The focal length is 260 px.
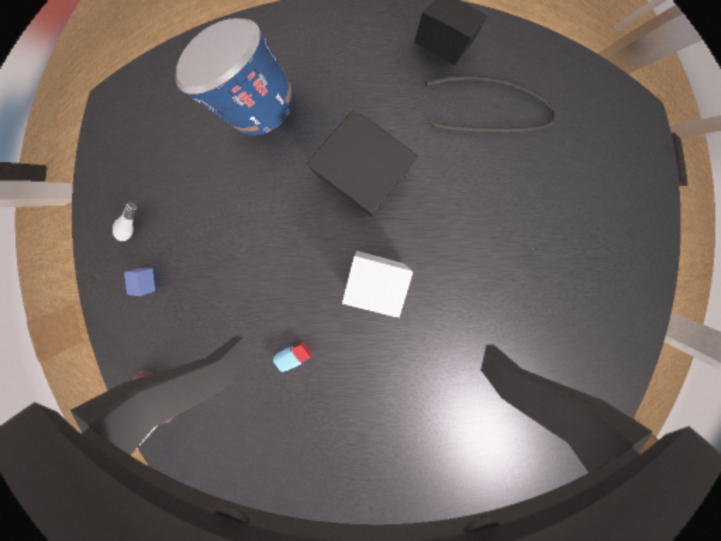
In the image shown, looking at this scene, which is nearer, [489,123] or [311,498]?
[489,123]

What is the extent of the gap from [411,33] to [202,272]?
0.369m

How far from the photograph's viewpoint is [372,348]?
26.2cm

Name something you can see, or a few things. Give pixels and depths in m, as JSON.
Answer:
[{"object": "cube", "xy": [140, 282], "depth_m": 0.230}, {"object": "bulb", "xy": [124, 223], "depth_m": 0.222}, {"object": "block", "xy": [378, 283], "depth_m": 0.201}, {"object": "can", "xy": [237, 76], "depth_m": 0.125}, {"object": "plug", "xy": [292, 357], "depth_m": 0.251}]

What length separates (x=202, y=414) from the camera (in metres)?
0.288

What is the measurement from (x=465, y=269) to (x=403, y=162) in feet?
0.419

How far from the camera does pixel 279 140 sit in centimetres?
22.9

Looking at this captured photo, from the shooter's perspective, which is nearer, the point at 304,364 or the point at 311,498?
the point at 304,364

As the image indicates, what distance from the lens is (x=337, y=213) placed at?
0.240 metres

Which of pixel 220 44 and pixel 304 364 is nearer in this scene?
pixel 220 44

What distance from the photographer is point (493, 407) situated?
27.5cm

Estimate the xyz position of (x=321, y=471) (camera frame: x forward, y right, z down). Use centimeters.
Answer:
(29.9, -5.8, 30.0)

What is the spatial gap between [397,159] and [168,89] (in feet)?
1.081

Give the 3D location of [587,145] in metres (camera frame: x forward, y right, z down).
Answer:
(0.216, 0.301, -0.165)

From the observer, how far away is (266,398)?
10.90 inches

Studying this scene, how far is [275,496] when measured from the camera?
0.319 metres

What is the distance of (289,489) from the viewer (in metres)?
0.312

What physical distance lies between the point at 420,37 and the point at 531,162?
0.186 meters
